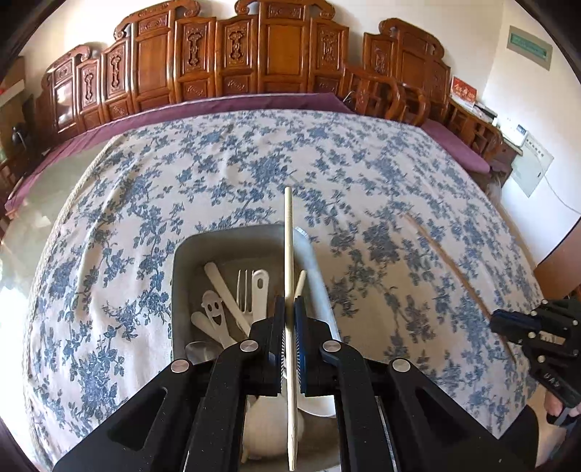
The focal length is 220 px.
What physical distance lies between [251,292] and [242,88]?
115.6 cm

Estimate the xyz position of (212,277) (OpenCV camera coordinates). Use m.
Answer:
(-0.079, 0.031, 0.217)

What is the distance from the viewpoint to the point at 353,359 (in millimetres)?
70

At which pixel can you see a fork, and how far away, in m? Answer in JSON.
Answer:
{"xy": [244, 290], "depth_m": 0.217}

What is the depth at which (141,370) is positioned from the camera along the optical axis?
0.520 feet

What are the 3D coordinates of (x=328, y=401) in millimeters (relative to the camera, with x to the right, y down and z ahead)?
(31, 125, 148)

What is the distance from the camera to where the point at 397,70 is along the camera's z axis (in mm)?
923

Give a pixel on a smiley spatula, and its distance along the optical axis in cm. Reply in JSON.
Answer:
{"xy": [214, 312], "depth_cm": 19.4}

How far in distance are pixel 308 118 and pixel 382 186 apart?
29.8 cm

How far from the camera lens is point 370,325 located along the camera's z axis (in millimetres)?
212

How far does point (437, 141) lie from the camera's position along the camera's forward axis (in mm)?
787

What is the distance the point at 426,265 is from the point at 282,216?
207 millimetres

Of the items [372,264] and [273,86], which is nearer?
[372,264]

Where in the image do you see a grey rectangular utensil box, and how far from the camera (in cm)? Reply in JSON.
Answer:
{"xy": [177, 290], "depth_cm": 16.9}

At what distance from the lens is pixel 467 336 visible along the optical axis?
8.01 inches

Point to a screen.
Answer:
[254,55]

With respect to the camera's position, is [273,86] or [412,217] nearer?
[412,217]

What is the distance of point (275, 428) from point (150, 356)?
0.137m

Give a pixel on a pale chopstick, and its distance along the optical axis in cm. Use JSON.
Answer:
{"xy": [289, 246], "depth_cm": 14.4}

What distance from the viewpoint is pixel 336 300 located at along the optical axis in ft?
0.747

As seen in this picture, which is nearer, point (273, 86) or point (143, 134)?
point (143, 134)

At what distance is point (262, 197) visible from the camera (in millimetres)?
308
